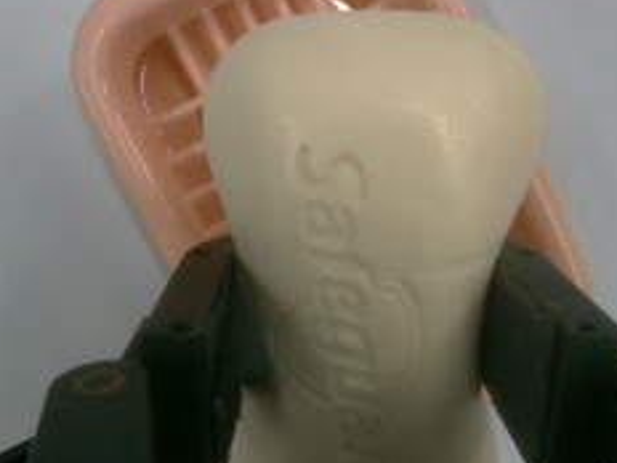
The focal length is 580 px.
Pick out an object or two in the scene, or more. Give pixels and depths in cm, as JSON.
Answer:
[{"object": "pink slatted soap dish", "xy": [142, 94], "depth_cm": 13.9}]

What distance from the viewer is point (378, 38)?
0.264 ft

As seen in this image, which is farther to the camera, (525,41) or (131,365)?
(525,41)

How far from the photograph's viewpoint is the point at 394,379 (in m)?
0.085

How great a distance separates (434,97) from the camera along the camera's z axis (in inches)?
3.01

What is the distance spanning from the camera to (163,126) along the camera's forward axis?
0.139 metres

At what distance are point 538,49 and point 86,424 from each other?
0.503 feet

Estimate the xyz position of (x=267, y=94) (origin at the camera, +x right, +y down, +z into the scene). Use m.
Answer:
(-0.006, -0.019, 0.079)

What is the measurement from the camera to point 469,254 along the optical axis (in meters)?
0.083

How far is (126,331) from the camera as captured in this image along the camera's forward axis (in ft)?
0.524

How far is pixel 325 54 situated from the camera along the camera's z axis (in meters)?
0.080

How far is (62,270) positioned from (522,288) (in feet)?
0.404

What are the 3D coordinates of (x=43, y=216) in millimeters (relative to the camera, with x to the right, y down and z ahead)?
(-72, -4, 155)

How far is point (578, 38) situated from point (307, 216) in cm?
12.5

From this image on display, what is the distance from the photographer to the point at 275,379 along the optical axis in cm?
9.0

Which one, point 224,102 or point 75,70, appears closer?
point 224,102

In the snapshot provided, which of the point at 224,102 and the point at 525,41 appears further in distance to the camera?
the point at 525,41

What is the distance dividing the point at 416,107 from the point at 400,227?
0.053ft
